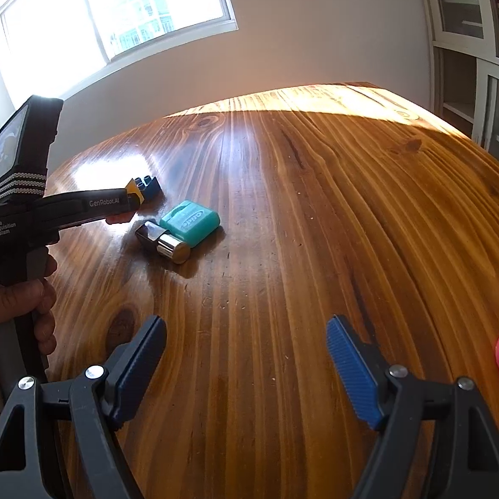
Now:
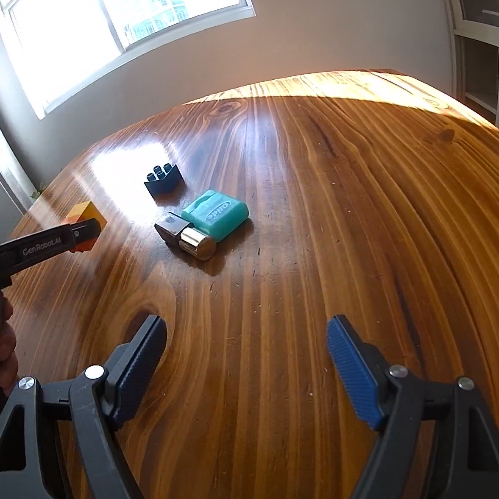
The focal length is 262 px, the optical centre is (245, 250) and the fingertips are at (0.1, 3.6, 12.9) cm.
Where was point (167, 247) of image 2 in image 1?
[146, 252]
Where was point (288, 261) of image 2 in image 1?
[254, 264]
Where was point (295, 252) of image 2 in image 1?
[260, 255]
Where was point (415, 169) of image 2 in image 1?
[378, 178]
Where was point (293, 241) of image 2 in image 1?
[259, 245]
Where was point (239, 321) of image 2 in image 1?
[210, 317]
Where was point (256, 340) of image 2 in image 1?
[225, 332]
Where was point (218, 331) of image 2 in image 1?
[191, 326]
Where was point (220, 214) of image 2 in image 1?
[194, 222]
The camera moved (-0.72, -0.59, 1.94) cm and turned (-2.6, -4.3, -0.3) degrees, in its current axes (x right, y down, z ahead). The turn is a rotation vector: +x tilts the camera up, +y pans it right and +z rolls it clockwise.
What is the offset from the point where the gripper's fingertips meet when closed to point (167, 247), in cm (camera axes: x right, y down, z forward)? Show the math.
Match in image 1: (146, 252)
Lens distortion: small
Without the rotation = (146, 252) rotated by (2.6, 4.3, 0.3) degrees = (168, 240)
Parallax in y = 240 - 247 = -7 px, too small to triangulate
Depth by eye ≈ 21.5 cm
Right of the camera ≈ -6.6 cm
Down from the camera ≈ -0.3 cm
From the fingertips = (right, down, depth) - fingertips = (-6.6, -0.3, 21.5) - (0.1, 3.6, 12.9) = (-6.7, -3.9, 8.6) cm
Between the fingers? no
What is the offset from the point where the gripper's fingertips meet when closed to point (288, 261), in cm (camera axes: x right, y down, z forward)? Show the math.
Match in image 1: (254, 264)
Lens distortion: small
Without the rotation = (254, 264) rotated by (2.6, 4.3, 0.3) degrees = (274, 252)
Parallax in x = 274 - 288 = -14 px
Pixels from centre = 274 - 245 = 29 px
Depth = (focal length * move right - pixels from centre * move ahead) / parallax = (262 * (-0.72) - 29 * 1.94) / (-14) = (-188.64 - 56.26) / (-14) = -244.9 / (-14) = 17.5 cm
Right of the camera = (x - centre x) * depth / focal length = (288 - 245) * 17.5 / 262 = 2.9 cm
Down from the camera = (y - centre y) * depth / focal length = (261 - 250) * 17.5 / 262 = 0.7 cm
From the fingertips = (right, down, depth) - fingertips = (2.9, 0.7, 17.5) - (0.1, 3.6, 12.9) = (2.8, -2.9, 4.6) cm
Between the fingers? no
